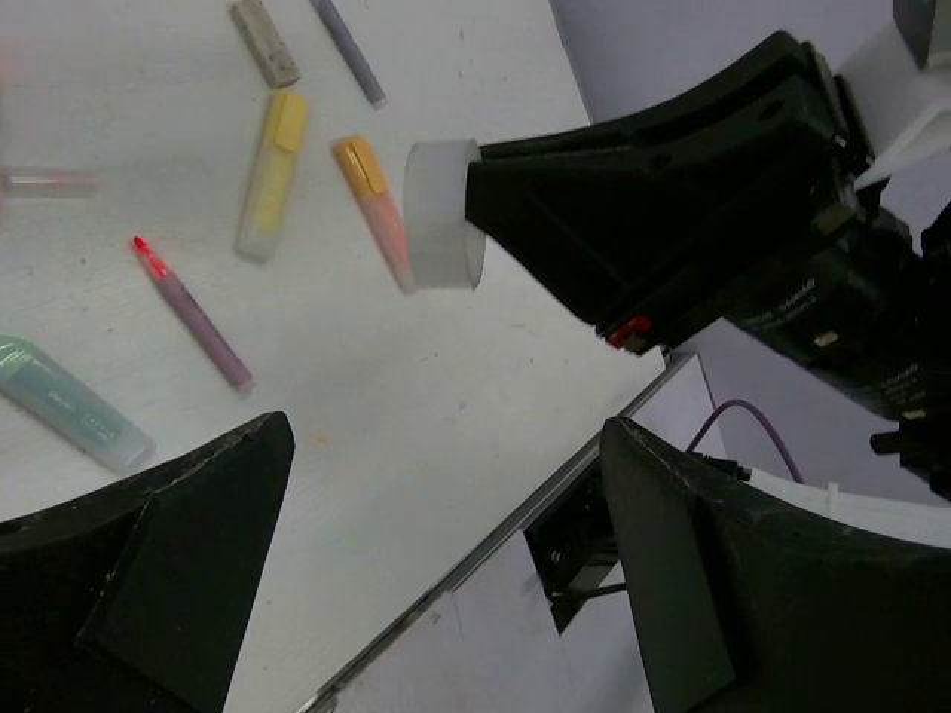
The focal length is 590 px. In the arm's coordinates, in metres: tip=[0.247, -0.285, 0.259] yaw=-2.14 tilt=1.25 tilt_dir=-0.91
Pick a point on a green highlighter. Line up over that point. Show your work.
Green highlighter: pixel (34, 382)
Where the gripper would land: (147, 460)
Gap right in the image ≈ -0.057 m
Gap up in the image ≈ 0.034 m
Image right, in the arm's axes = (cos(yaw), sin(yaw)) = (cos(-2.14), sin(-2.14)) = (-0.539, -0.842)
Image up, in the arm's axes = (-sin(yaw), cos(yaw)) = (0.842, -0.539)
Move = gap right × image right + gap up × image up = -0.057 × (-0.539, -0.842) + 0.034 × (0.842, -0.539) = (0.059, 0.030) m
Goal = tip + move = (0.247, -0.285) + (0.059, 0.030) = (0.306, -0.255) m
Distance to move = √(0.059² + 0.030²) = 0.066 m
Already lined up (within 0.02 m)? 0.066 ≥ 0.02, so no
